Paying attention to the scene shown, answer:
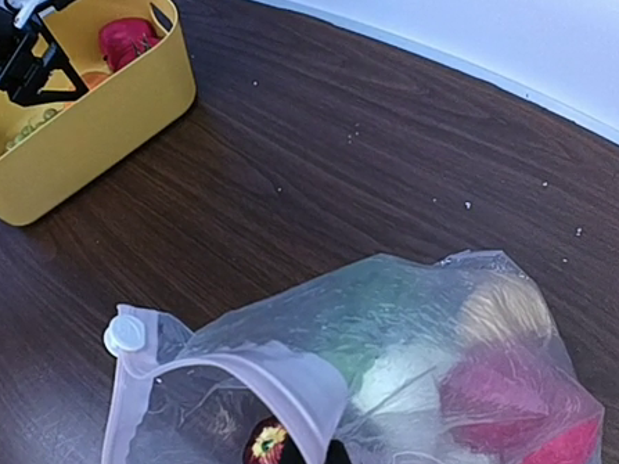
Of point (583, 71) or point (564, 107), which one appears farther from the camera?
point (564, 107)

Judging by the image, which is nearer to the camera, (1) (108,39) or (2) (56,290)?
(2) (56,290)

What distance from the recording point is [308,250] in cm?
42.4

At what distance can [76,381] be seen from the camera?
390 mm

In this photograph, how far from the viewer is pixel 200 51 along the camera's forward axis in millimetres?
573

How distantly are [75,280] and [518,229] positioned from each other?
437 millimetres

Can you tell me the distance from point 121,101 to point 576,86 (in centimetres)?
48.3

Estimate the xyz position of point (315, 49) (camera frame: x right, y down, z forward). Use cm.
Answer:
(0.6, -22.3, 54.5)

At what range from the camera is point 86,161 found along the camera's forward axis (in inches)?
17.97

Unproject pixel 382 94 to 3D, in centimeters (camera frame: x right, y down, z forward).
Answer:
(8.1, -15.0, 49.8)

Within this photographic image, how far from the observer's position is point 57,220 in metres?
0.477

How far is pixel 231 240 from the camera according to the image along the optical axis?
43.8 cm

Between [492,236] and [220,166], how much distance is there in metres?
0.278

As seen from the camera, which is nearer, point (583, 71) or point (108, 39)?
point (583, 71)

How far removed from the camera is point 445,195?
431 mm

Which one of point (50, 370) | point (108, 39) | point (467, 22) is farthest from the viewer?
point (108, 39)

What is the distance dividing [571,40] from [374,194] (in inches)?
10.42

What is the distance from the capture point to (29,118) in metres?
0.550

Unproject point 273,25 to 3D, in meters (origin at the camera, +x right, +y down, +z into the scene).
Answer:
(-0.048, -0.271, 0.578)

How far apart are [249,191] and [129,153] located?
0.511 ft

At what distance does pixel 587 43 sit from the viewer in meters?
0.393

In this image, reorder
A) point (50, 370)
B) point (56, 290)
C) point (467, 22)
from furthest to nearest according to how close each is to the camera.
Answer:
point (467, 22)
point (56, 290)
point (50, 370)
